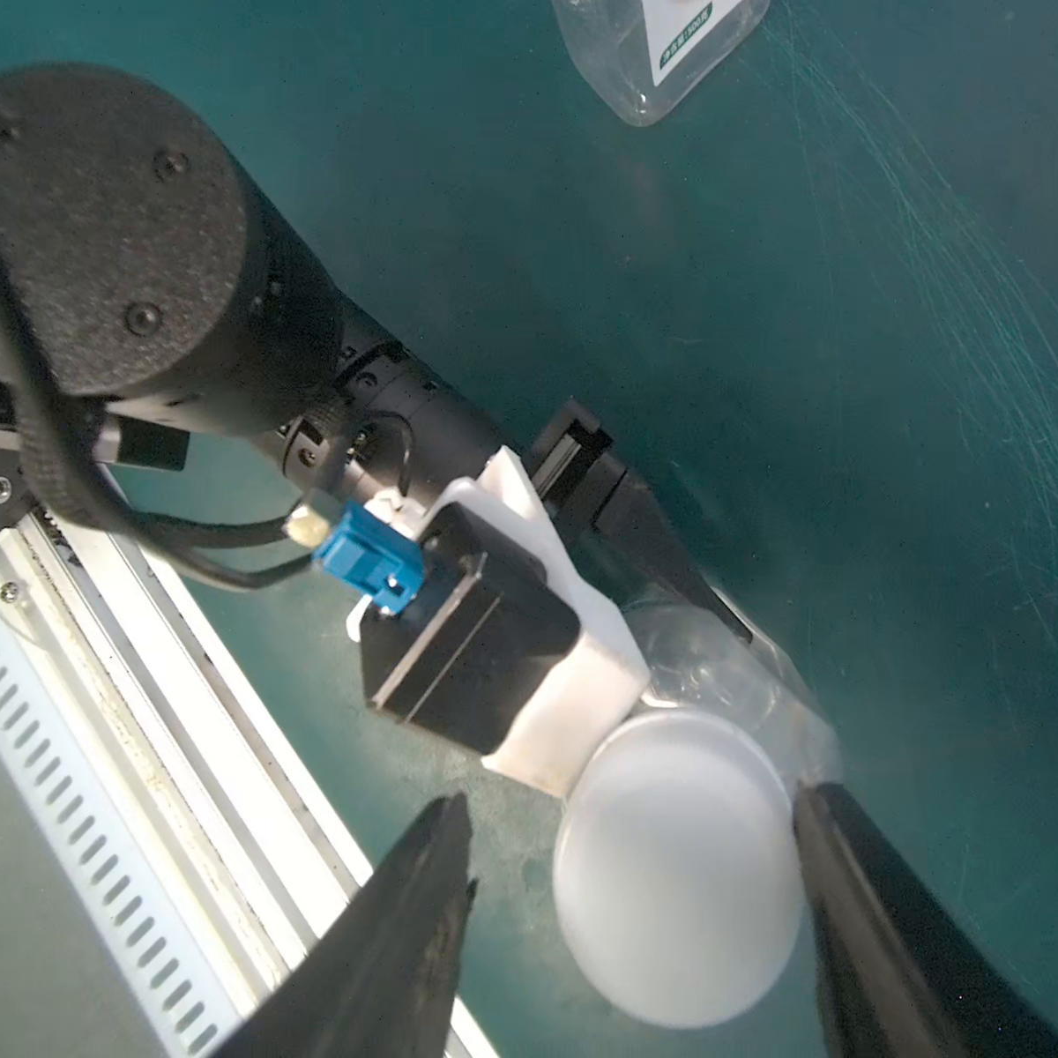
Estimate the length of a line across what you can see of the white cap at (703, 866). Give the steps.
Actual size ≈ 4.1 cm
Edges: (553, 886), (797, 854)
Size in the image = sqrt((797 - 553)^2 + (886 - 854)^2) = 246 px
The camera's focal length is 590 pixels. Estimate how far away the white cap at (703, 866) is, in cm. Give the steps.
Distance from the camera = focal length * actual size / size in the image = 590 * 4.1 / 246 = 9.8 cm
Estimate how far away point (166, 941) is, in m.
0.283
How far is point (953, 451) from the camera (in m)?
0.250
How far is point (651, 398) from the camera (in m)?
0.271
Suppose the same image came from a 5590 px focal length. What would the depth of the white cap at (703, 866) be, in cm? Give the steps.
Distance from the camera = focal length * actual size / size in the image = 5590 * 4.1 / 246 = 93.2 cm
